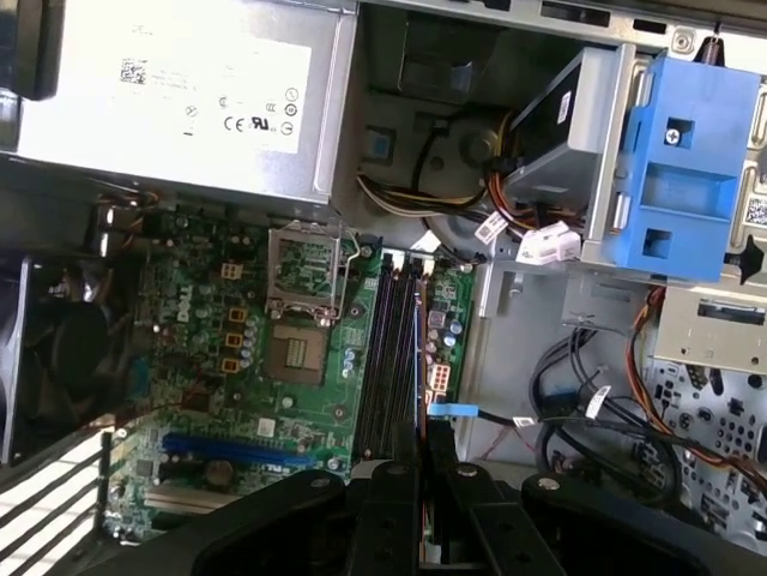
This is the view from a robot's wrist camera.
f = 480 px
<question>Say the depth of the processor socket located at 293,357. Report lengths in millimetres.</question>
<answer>341 mm.</answer>
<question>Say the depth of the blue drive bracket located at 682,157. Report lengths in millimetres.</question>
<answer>182 mm.</answer>
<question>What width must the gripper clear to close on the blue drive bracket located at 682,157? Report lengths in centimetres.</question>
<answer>4.5 cm.</answer>
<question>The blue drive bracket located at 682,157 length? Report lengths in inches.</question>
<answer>3.2 in.</answer>
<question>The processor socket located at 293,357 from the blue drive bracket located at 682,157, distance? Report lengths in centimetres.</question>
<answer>26.1 cm.</answer>
